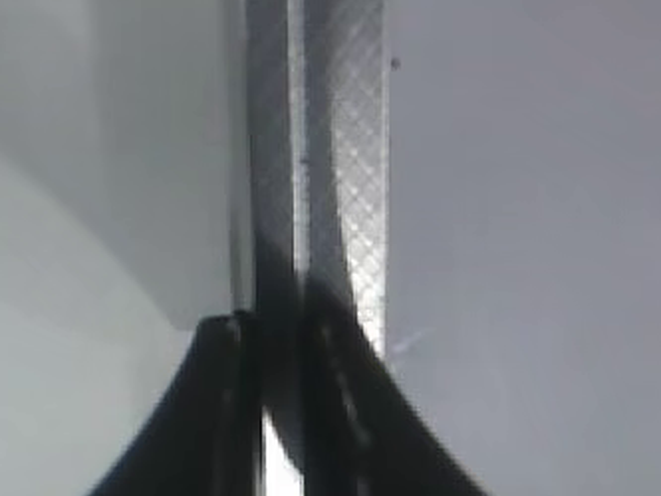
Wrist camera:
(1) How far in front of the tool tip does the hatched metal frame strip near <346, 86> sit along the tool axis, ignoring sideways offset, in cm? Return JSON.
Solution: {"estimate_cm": 1.9}
